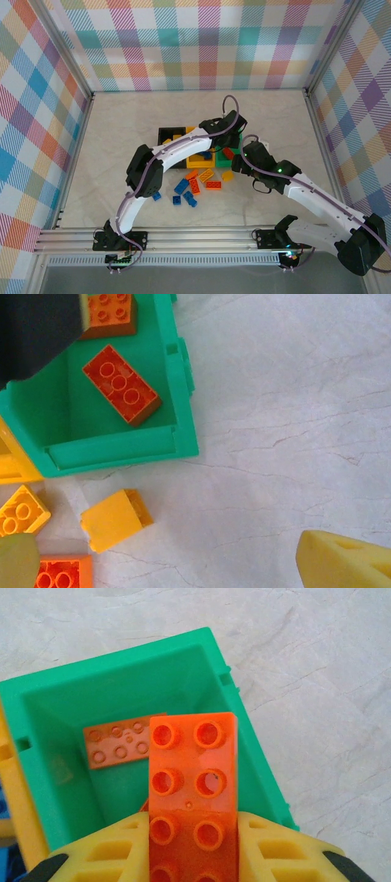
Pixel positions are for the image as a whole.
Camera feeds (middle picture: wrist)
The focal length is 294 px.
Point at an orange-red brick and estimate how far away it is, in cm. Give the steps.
Position in the image: (122, 384)
Opposite edges: (95, 357), (148, 415)
Size in pixels = √((148 − 95)² + (415 − 357)²) = 79 px
True size ≈ 6.7 cm
Distance = focal length × true size ÷ size in pixels = 294 × 6.7 ÷ 79 = 24.9 cm
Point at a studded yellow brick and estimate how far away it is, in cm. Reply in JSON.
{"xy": [13, 514], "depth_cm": 24.0}
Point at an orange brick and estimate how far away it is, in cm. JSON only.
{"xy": [61, 581], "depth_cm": 22.0}
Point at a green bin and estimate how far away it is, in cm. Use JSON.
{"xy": [113, 454], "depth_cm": 20.6}
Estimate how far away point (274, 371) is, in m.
0.231
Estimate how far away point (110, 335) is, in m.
0.260
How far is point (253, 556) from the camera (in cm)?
21.1
